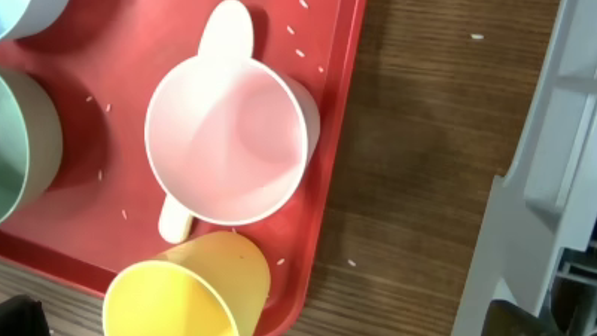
Operator: Report the depth value at the point at x=405, y=46. Answer in a sentence.
Robot: The point at x=405, y=46 sits about 0.265m away.
Operator: please estimate depth for the point at x=404, y=243
Answer in a sentence.
Robot: It's 0.286m away.
Operator: Based on this photo, what's the distance between the point at x=404, y=243 and the point at x=15, y=144? Tell me briefly.
Robot: Best guess: 0.284m.
Operator: What's the range from the camera to the point at x=317, y=192? Tell me briefly.
Robot: Depth: 0.278m.
Operator: Which one is more in the foreground, the point at x=566, y=64 or the point at x=15, y=144? Answer in a sentence.
Robot: It's the point at x=566, y=64.
Operator: Looking at this photo, what's the depth of the point at x=149, y=182? Answer in a sentence.
Robot: That's 0.318m.
Operator: Depth reading at the point at x=381, y=86? Tell me briefly.
Robot: 0.272m, roughly.
Operator: distance the point at x=566, y=64 and the point at x=405, y=46
Tell me briefly.
Robot: About 0.088m, straight-line.
